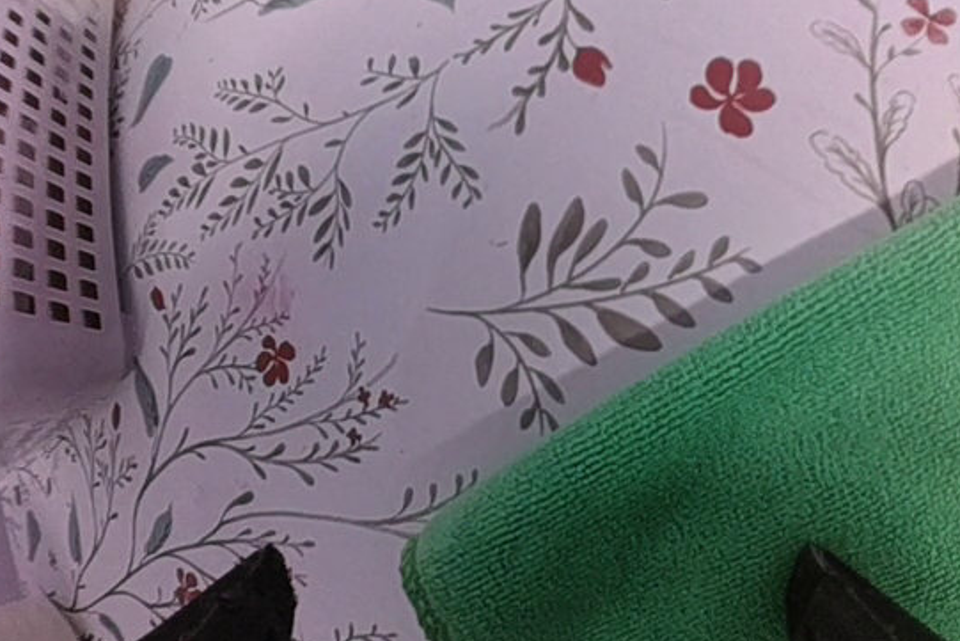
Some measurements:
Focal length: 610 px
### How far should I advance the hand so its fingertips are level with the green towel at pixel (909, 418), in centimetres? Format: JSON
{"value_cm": 0.5}

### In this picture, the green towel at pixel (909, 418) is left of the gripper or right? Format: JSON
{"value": "right"}

